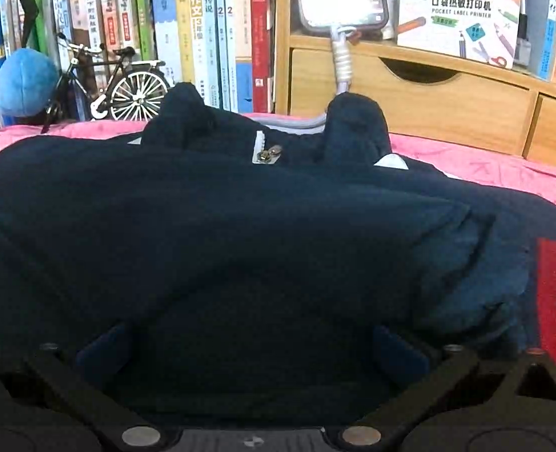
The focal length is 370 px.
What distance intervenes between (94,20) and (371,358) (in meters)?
0.39

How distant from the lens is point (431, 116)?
11.96 inches

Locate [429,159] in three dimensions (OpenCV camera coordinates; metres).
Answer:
(0.124, -0.054, 0.287)

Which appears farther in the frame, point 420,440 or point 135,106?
point 135,106

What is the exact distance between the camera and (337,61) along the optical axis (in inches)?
11.30

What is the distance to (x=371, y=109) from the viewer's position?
10.34 inches

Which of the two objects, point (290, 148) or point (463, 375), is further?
point (290, 148)

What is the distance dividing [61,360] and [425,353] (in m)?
0.10

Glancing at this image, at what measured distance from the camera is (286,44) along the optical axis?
29.8cm

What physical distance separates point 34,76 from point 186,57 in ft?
0.52

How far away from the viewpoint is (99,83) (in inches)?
13.52

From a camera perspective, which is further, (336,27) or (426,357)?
(336,27)

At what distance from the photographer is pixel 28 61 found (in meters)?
0.29

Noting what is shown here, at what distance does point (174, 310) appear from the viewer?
122mm

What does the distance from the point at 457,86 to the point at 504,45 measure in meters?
0.06

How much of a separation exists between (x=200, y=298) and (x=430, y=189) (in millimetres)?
126

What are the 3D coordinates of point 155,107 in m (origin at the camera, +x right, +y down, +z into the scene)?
(-0.116, -0.114, 0.336)

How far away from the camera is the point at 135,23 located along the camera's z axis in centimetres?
32.5

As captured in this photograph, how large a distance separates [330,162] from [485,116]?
0.18 metres

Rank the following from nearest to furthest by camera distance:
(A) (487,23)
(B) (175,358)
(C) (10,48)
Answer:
(B) (175,358), (A) (487,23), (C) (10,48)

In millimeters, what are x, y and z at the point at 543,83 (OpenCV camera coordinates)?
(253, -135, 272)

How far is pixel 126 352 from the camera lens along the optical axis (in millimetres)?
110

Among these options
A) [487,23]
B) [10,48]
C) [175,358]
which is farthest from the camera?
[10,48]
